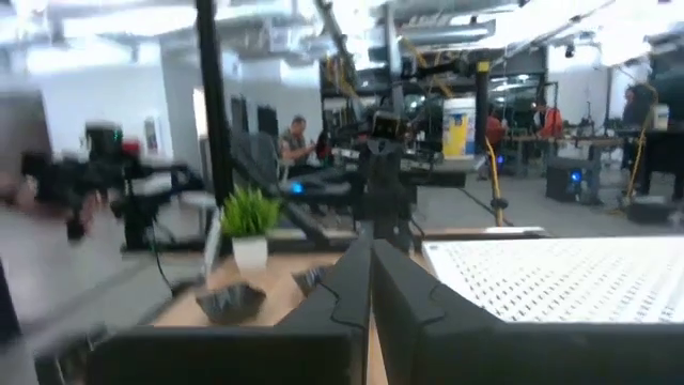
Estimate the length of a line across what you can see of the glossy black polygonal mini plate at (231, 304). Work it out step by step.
Real size ≈ 8.6 cm
Opposite edges: (204, 312), (265, 295)
Apparent size = sqrt((265 - 204)^2 + (312 - 295)^2) = 63 px
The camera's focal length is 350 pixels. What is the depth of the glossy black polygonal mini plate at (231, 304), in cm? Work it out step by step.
Distance = focal length * real size / apparent size = 350 * 8.6 / 63 = 47.8 cm
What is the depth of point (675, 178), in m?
3.65
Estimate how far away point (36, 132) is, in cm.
358.6
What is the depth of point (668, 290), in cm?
26.4
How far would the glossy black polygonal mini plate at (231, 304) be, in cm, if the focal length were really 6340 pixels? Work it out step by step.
Distance = focal length * real size / apparent size = 6340 * 8.6 / 63 = 865.5 cm
